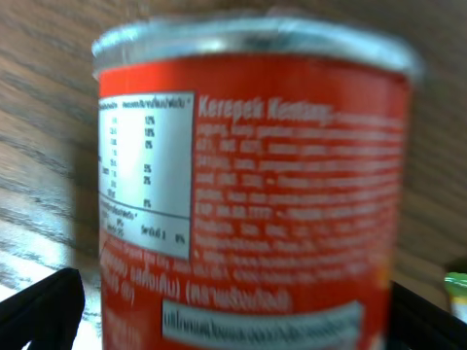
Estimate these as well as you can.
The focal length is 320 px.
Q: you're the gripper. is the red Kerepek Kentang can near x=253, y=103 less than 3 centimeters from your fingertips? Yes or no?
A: no
